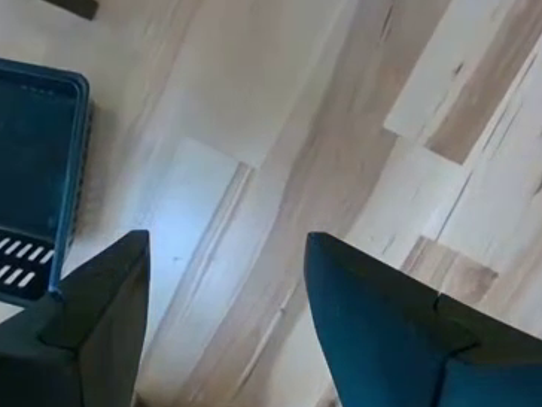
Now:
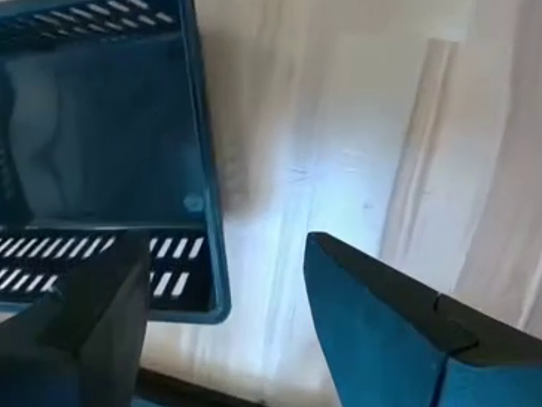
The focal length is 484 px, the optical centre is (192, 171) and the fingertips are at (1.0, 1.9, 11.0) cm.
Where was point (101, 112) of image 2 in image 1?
[4, 136]
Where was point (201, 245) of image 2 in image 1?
[51, 255]
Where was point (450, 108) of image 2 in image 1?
[242, 208]
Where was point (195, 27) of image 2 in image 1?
[89, 108]
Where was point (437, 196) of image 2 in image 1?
[220, 262]
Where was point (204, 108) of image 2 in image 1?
[79, 163]
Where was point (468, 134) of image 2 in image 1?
[248, 228]
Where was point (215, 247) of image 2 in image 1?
[57, 260]
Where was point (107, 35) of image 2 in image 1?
[28, 85]
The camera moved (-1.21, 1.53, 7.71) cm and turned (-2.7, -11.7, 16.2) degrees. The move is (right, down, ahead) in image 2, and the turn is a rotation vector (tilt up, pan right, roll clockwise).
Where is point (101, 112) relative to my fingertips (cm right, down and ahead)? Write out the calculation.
Match in image 1: (4, 136)
Lens distortion: small
With the camera's turn undone = (4, 136) rotated by (2.7, 11.7, -16.2) degrees = (104, 153)
Parallax in y = 153 - 112 = 41 px
Pixels from centre = 153 - 171 = -18 px
Depth = (focal length * move down - pixels from centre * move ahead) / parallax = (484 * 1.53 - (-18) * 7.71) / 41 = (740.52 - (-138.78)) / 41 = 879.3 / 41 = 21.4 cm
Right of the camera = (x - centre x) * depth / focal length = (101 - 192) * 21.4 / 484 = -4.0 cm
Down from the camera = (y - centre y) * depth / focal length = (112 - 171) * 21.4 / 484 = -2.6 cm
Offset = (right, down, depth) - fingertips = (-4.0, -2.6, 21.4) - (1.0, 1.9, 11.0) = (-5.0, -4.5, 10.4) cm
Between the fingers? no
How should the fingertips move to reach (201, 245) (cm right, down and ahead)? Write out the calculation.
Match in image 1: (51, 255)
Lens distortion: small
With the camera's turn undone = (51, 255) rotated by (2.7, 11.7, -16.2) degrees = (177, 250)
Parallax in x = 177 - 201 = -24 px
Pixels from centre = 177 - 192 = -15 px
Depth = (focal length * move right - pixels from centre * move ahead) / parallax = (484 * (-1.21) - (-15) * 7.71) / (-24) = (-585.64 - (-115.65)) / (-24) = -469.99 / (-24) = 19.6 cm
Right of the camera = (x - centre x) * depth / focal length = (201 - 192) * 19.6 / 484 = 0.4 cm
Down from the camera = (y - centre y) * depth / focal length = (245 - 171) * 19.6 / 484 = 3.0 cm
Offset = (right, down, depth) - fingertips = (0.4, 3.0, 19.6) - (1.0, 1.9, 11.0) = (-0.6, 1.1, 8.6) cm
Between the fingers? no
